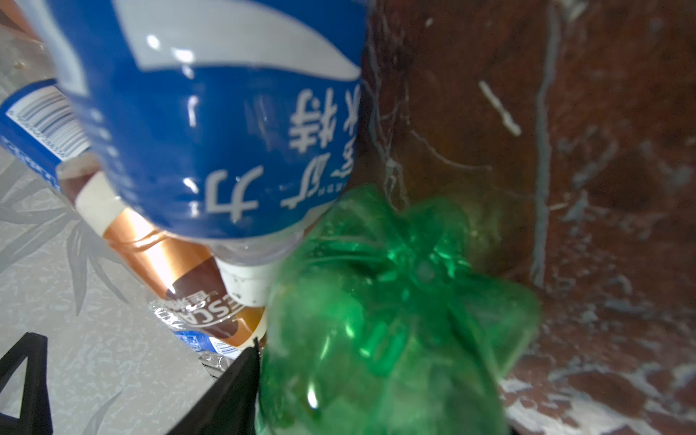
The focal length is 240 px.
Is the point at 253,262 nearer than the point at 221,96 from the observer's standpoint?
No

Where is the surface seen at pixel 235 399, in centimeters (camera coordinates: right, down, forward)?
(-3.0, 4.9, 7.2)

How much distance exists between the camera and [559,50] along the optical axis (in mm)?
51

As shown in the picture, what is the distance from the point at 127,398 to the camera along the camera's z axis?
473 mm

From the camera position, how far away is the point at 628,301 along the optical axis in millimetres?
62

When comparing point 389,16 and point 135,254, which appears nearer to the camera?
point 389,16

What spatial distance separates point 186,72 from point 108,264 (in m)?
0.674

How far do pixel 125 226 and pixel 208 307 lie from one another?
0.044 m

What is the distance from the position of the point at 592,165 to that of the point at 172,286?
0.456 feet

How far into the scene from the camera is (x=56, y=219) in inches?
19.09

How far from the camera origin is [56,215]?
19.15 inches

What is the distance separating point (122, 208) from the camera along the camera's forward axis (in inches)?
3.31

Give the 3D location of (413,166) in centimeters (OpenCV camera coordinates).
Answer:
(2.4, -1.6, 7.9)

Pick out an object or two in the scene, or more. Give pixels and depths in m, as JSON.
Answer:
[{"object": "blue-labelled bottle", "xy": [211, 131], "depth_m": 0.038}, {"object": "brown-wrapped bottle", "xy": [169, 260], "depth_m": 0.095}]

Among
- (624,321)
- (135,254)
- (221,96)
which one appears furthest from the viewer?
(135,254)

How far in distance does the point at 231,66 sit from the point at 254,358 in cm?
8.5

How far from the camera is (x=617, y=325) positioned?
6.6 centimetres

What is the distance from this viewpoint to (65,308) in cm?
46.0
